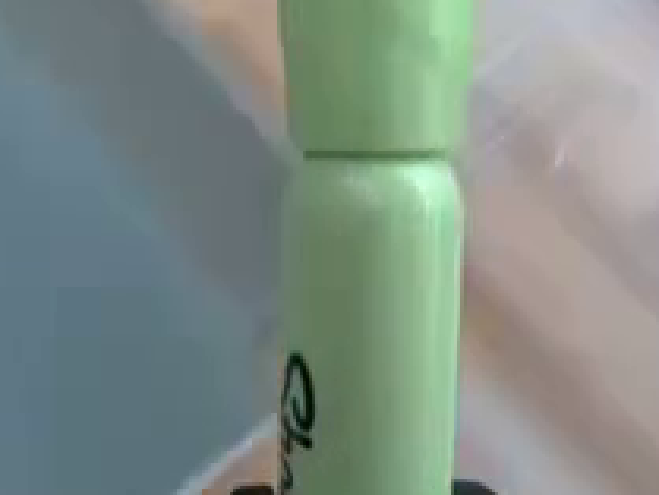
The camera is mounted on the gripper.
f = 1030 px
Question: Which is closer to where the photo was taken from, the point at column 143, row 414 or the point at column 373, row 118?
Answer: the point at column 373, row 118

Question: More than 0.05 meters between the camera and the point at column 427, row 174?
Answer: yep

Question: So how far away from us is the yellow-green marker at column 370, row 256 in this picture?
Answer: 0.084 meters

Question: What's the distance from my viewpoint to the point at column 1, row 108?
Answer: 0.259 meters

